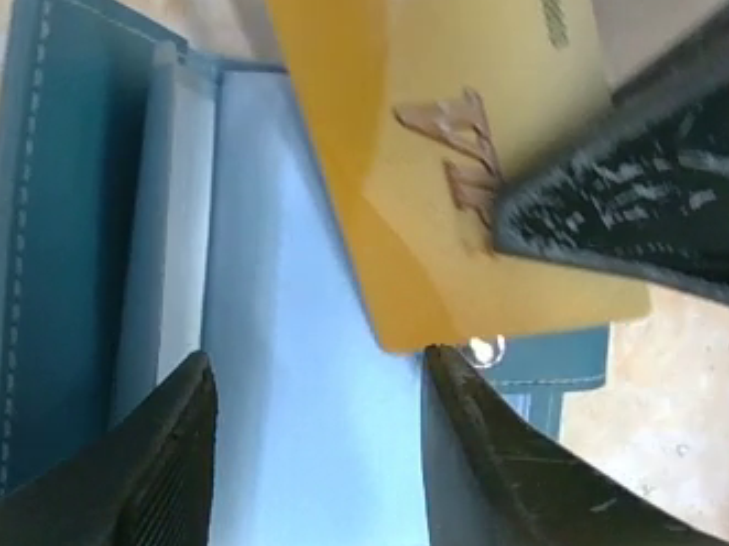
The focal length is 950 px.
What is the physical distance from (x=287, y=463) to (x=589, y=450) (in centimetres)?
7.7

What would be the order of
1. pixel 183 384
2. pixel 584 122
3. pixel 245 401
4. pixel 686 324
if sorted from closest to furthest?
pixel 183 384 → pixel 584 122 → pixel 245 401 → pixel 686 324

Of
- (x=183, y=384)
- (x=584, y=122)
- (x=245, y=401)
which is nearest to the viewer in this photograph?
(x=183, y=384)

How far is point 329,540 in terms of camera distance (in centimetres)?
19.3

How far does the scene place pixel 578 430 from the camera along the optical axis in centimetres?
22.5

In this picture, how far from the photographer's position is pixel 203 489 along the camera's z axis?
12.1 cm

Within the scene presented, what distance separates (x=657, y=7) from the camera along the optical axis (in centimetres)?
22.2

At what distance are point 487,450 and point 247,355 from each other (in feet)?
0.298

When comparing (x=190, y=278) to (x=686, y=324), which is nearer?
(x=190, y=278)

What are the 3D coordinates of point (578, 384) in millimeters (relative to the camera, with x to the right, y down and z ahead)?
(46, 24, 210)

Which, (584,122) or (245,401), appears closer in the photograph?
(584,122)

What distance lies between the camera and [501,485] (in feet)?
0.302

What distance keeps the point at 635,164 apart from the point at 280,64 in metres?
0.071

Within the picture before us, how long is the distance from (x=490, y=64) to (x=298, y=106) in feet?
0.126

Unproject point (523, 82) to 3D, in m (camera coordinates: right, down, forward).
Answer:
(0.027, -0.033, 0.164)

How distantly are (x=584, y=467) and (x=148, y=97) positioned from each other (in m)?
0.100

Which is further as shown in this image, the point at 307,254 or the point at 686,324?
the point at 686,324

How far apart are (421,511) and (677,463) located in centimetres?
7.3

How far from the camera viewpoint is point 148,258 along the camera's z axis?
0.166 meters

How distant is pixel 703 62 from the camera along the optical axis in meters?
0.147

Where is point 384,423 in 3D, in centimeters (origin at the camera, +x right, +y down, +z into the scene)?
(0.4, 3.0, 19.5)

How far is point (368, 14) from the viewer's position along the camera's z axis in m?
0.165

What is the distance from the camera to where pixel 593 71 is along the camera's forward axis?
0.525ft
